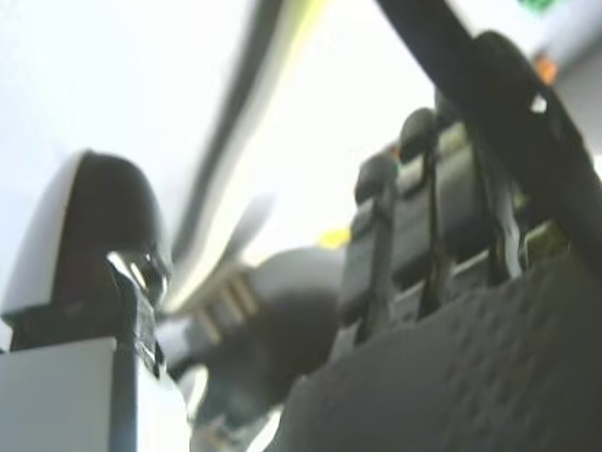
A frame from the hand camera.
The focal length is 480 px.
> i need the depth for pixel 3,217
25.9 centimetres
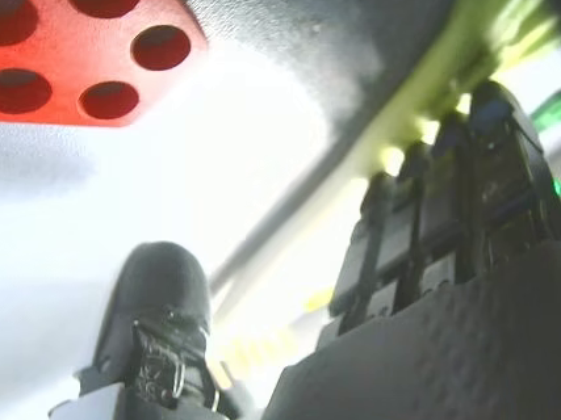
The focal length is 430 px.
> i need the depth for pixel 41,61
11.0 centimetres
